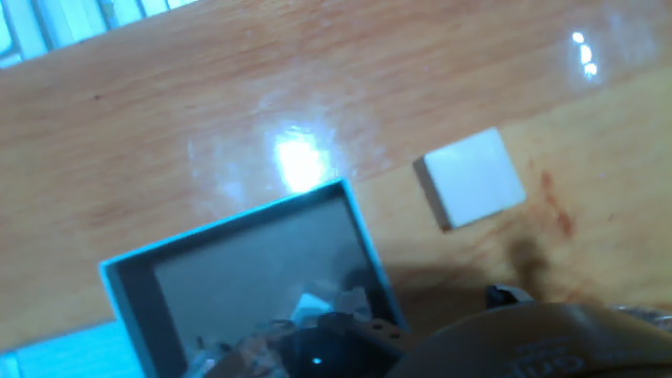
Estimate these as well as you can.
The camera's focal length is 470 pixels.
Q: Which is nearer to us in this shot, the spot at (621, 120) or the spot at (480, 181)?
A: spot at (480, 181)
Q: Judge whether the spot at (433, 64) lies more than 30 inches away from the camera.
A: no
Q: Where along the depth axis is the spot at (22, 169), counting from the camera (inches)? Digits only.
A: 13.1
